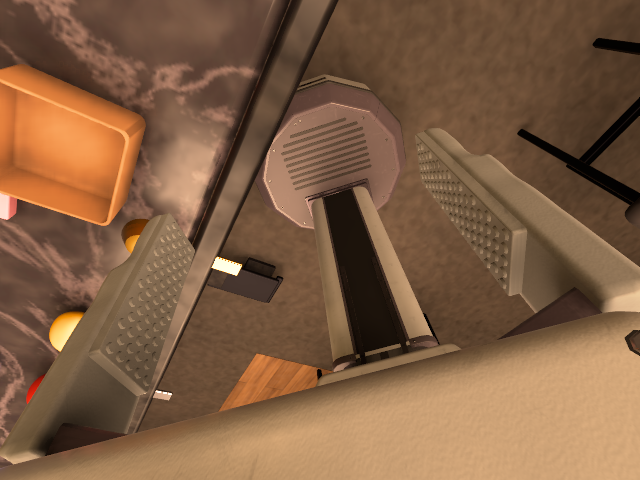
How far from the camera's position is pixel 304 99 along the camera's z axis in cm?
103.6

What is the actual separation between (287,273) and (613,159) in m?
1.573

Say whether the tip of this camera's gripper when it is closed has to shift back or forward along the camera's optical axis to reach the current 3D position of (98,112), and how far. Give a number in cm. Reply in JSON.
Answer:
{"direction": "forward", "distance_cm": 17.9}

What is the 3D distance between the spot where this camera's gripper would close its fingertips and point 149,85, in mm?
300

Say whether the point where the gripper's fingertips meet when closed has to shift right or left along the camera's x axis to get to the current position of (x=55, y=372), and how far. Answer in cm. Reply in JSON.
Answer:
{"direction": "left", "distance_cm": 5.6}

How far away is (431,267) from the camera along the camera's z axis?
1785mm

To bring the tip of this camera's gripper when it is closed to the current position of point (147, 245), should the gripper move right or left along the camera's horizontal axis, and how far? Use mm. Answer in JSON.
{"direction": "left", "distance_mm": 54}

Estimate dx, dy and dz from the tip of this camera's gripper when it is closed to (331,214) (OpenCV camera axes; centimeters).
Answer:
(4.6, -6.2, 92.6)

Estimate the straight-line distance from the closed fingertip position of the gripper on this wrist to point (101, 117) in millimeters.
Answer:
280

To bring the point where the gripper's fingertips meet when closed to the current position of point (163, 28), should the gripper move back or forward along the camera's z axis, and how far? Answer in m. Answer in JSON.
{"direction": "forward", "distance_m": 0.179}

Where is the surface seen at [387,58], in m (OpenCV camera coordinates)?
(0.235, -0.633, 1.185)

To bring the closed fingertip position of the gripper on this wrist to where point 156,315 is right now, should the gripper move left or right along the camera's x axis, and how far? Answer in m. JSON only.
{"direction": "left", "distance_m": 0.045}

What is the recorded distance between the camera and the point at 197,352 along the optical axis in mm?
2002

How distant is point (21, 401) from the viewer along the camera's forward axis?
637 mm

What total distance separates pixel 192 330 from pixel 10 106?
1.726 m

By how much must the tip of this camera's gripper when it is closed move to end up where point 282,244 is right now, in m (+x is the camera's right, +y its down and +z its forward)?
(-0.167, 0.040, 1.461)

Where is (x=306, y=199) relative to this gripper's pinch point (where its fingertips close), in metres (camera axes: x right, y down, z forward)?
(-0.037, -0.123, 1.038)

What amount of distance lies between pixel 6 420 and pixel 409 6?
1.499m

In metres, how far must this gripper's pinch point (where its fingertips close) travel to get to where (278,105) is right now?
0.256

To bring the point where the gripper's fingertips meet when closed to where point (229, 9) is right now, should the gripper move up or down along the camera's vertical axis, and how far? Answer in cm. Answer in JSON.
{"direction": "up", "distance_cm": 19.9}
